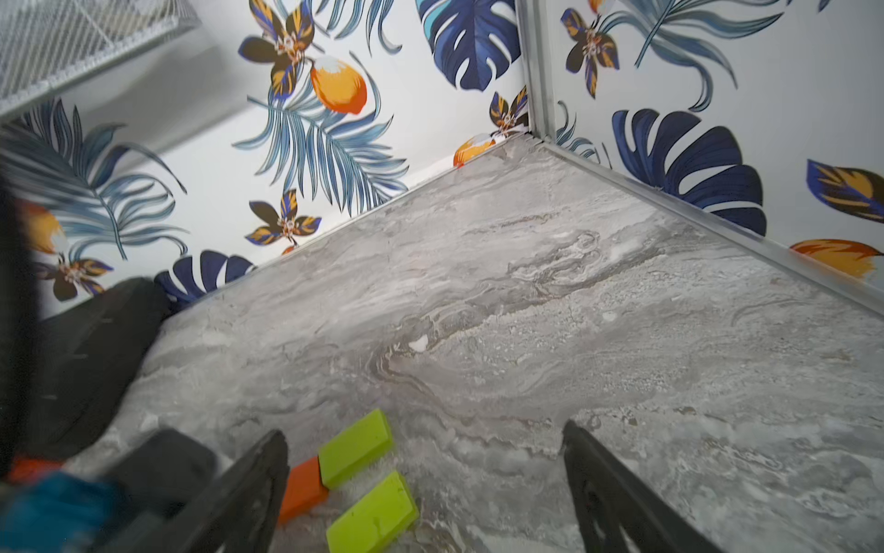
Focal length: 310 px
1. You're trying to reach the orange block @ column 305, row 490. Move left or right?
I'm going with left.
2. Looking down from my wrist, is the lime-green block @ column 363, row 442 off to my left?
Yes
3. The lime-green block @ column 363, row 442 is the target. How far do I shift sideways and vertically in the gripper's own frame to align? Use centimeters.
The gripper should go 5.5 cm left and 14.7 cm down.
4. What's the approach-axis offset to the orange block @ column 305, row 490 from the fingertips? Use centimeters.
The orange block @ column 305, row 490 is 8.4 cm ahead.
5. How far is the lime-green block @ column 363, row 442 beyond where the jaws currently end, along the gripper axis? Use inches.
Around 4.2 in to go.
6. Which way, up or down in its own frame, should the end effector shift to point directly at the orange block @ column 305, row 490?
In the end effector's frame, the vertical direction toward the orange block @ column 305, row 490 is down.
